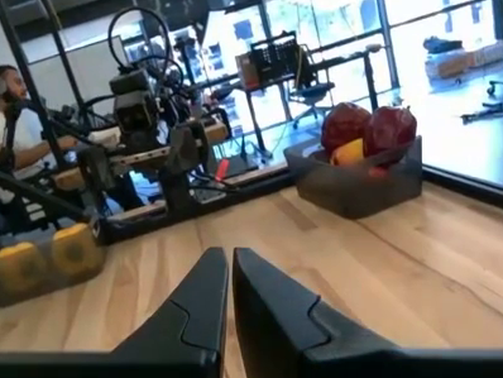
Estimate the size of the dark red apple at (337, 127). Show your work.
Physical size: about 7.4 cm
Edge pixels: (321, 136), (368, 111)
Apparent size = sqrt((368 - 321)^2 + (136 - 111)^2) = 53 px
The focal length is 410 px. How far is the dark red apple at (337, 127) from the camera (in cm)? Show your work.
Depth = focal length * physical size / apparent size = 410 * 7.4 / 53 = 57.2 cm
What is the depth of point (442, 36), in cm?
370.2
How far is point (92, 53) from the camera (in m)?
2.889
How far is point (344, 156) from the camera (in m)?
0.586
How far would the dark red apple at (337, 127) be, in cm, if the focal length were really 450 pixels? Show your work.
Depth = focal length * physical size / apparent size = 450 * 7.4 / 53 = 62.8 cm
